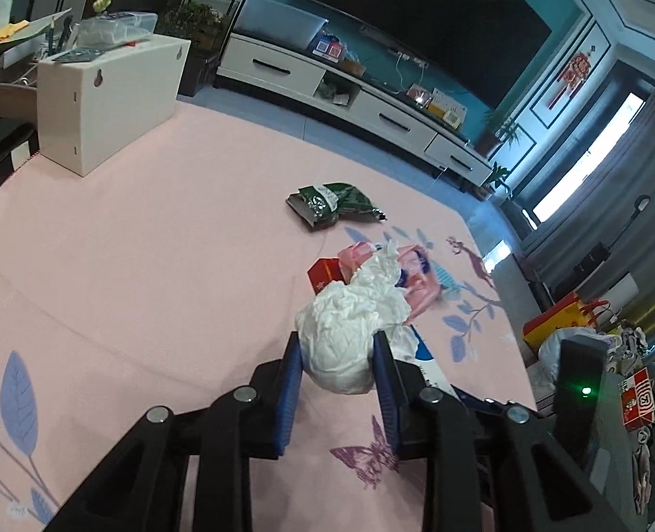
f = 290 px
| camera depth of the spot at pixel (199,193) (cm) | 27.2 |
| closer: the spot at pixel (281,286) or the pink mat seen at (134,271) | pink mat seen at (134,271) |
